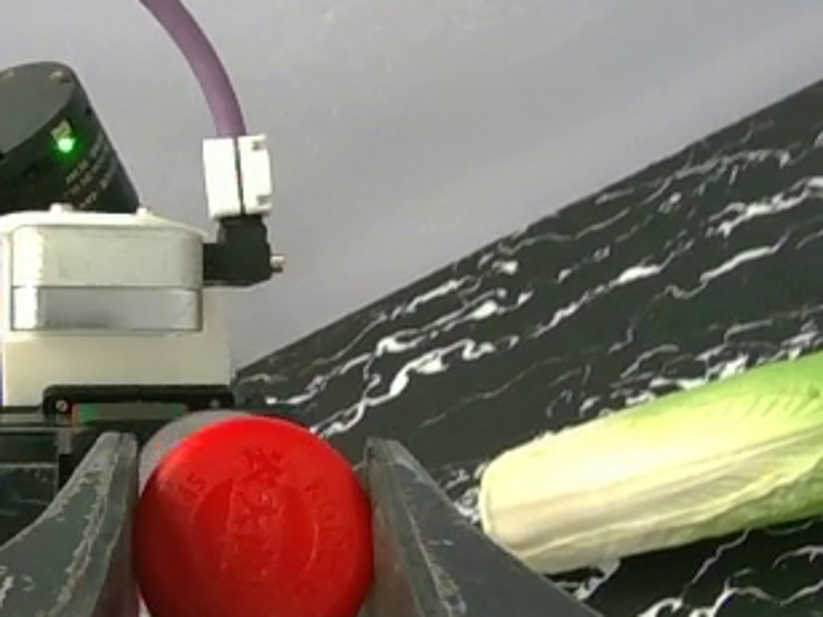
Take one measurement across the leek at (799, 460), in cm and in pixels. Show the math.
Real size ≈ 7.5 cm
Endpoints: (775, 365), (813, 515)
Size in the image = √((813 - 775)² + (515 - 365)²) = 155 px
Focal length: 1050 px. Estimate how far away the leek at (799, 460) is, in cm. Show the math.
Distance = focal length · real size / size in the image = 1050 · 7.5 / 155 = 50.8 cm
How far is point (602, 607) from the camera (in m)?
0.558
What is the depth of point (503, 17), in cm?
78.5
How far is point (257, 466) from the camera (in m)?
0.125
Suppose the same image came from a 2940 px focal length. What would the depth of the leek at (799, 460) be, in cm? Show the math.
Distance = focal length · real size / size in the image = 2940 · 7.5 / 155 = 142.3 cm
